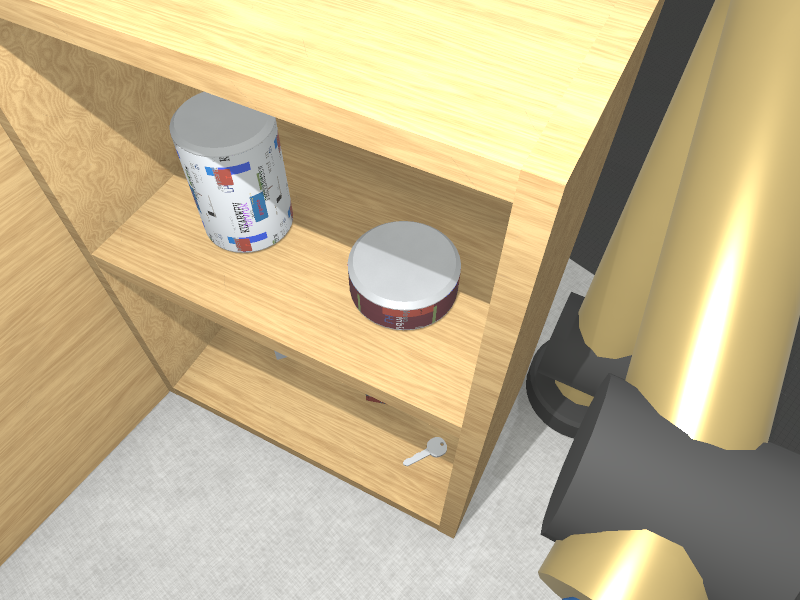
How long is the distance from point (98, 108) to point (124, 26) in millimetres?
200

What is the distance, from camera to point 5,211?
434 mm

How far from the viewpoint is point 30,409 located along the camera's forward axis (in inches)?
21.28

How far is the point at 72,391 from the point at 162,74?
0.39 meters

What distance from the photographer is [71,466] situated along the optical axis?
62.4cm

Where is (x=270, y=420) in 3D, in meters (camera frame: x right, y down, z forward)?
(-0.141, 0.131, 0.677)

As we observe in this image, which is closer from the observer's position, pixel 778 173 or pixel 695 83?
pixel 778 173

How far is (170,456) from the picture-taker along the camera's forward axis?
0.67 m

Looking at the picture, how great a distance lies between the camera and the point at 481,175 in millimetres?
243

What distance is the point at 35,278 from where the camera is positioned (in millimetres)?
482

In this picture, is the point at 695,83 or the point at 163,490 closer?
the point at 695,83

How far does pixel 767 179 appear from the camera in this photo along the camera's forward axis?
0.30m

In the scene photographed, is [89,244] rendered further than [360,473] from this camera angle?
No

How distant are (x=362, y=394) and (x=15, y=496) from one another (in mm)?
345

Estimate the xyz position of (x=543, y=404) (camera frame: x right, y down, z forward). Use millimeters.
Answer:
(156, 114, 677)

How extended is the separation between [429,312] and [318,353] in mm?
87

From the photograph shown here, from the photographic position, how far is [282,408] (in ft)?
2.25

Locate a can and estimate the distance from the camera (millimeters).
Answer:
(233, 171), 435 millimeters
